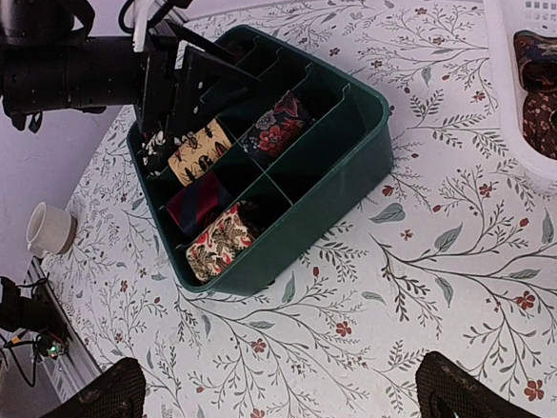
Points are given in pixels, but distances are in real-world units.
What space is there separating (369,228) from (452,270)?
8.9cm

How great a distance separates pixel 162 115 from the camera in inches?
8.94

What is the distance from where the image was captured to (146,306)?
0.397m

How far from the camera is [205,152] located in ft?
1.090

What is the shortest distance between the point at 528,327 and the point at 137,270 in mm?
468

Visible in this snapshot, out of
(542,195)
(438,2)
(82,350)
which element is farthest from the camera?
(82,350)

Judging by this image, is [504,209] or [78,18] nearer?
[78,18]

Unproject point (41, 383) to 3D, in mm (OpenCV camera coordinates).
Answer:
(-466, 344, 457)

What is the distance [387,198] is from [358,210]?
1.21 inches

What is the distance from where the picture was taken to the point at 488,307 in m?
0.220

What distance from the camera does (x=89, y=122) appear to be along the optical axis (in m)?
0.688

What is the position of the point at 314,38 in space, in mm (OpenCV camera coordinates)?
(56, -262, 451)

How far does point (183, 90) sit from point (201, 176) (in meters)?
0.119

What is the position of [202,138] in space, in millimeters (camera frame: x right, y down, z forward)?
(-82, -76, 339)

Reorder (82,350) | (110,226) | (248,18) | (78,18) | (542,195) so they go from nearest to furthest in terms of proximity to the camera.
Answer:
(78,18), (542,195), (82,350), (110,226), (248,18)

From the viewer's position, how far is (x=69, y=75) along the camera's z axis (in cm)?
18.3

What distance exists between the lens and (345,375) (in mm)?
255

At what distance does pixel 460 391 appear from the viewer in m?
0.066

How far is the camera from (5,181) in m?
0.555

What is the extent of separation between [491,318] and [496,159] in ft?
0.486

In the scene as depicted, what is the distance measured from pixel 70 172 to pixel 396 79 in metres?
0.736

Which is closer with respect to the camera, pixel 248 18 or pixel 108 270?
pixel 108 270

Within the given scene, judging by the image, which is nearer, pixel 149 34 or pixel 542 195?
pixel 149 34
